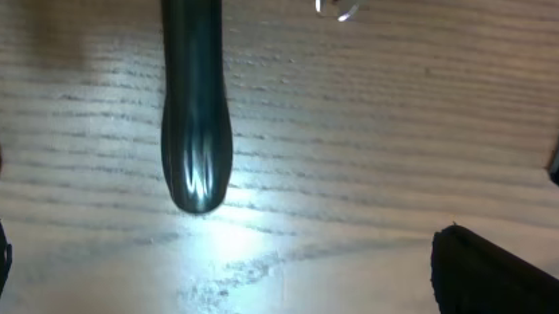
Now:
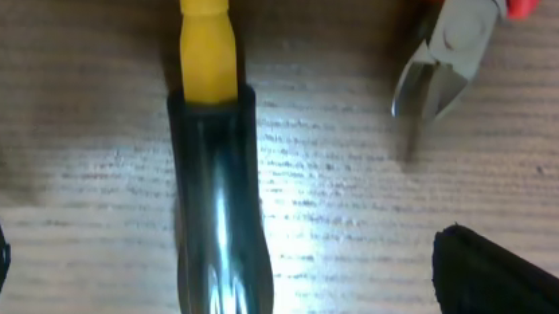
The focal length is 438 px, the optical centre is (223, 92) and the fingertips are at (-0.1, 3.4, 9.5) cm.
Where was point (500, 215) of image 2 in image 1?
[402, 107]
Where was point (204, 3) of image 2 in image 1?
out of view
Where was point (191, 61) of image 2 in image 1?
out of view
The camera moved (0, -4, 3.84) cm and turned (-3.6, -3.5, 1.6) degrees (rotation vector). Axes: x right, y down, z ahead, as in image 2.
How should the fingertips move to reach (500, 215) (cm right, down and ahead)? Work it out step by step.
Match in image 1: (402, 107)
Lens distortion: small
Corrected for the turn = (402, 107) rotated by (3.6, 3.5, -1.6) degrees = (434, 74)
Shift in y = 74 - 215 = -141 px
Pixels from centre = 74 - 92 = -18 px
Depth = (focal length * move down - pixels from centre * move ahead) / shift = (438 * (-4) - (-18) * 3.84) / (-141) = (-1752 - (-69.12)) / (-141) = -1682.88 / (-141) = 11.9 cm
Right of the camera = (x - centre x) * depth / focal length = (500 - 223) * 11.9 / 438 = 7.5 cm
Down from the camera = (y - centre y) * depth / focal length = (215 - 92) * 11.9 / 438 = 3.3 cm
From the fingertips = (right, down, depth) - fingertips = (7.5, 3.3, 11.9) - (-0.1, 3.4, 9.5) = (7.6, -0.1, 2.4) cm
Between the fingers? no
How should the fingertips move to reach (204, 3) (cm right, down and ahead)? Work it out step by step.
Match in image 1: out of view, so can't triangulate
Estimated depth ~ 8.2 cm
Right of the camera = (x - centre x) * depth / focal length = (204 - 223) * 8.2 / 438 = -0.4 cm
Down from the camera = (y - centre y) * depth / focal length = (3 - 92) * 8.2 / 438 = -1.7 cm
From the fingertips = (right, down, depth) - fingertips = (-0.4, -1.7, 8.2) - (-0.1, 3.4, 9.5) = (-0.3, -5.1, -1.3) cm
Between the fingers? no
